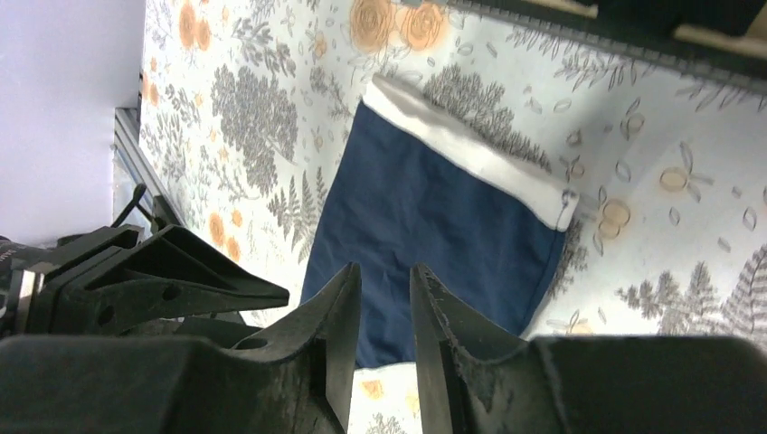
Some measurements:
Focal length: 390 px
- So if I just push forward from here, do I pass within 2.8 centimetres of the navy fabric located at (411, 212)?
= no
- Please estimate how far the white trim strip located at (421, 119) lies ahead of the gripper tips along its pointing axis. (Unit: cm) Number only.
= 10.5
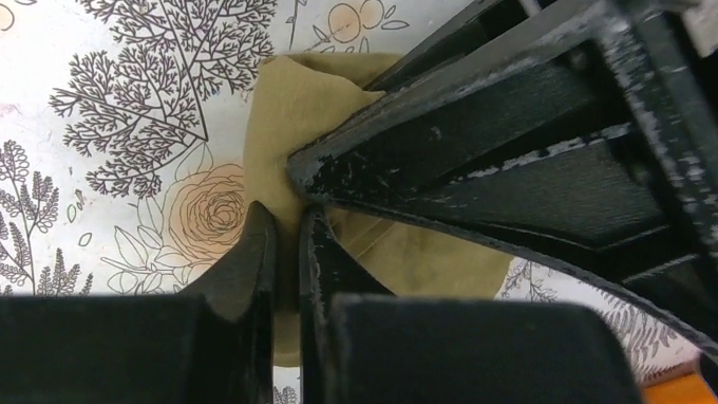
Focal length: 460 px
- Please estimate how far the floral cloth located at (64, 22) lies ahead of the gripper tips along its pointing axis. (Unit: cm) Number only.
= 3.1
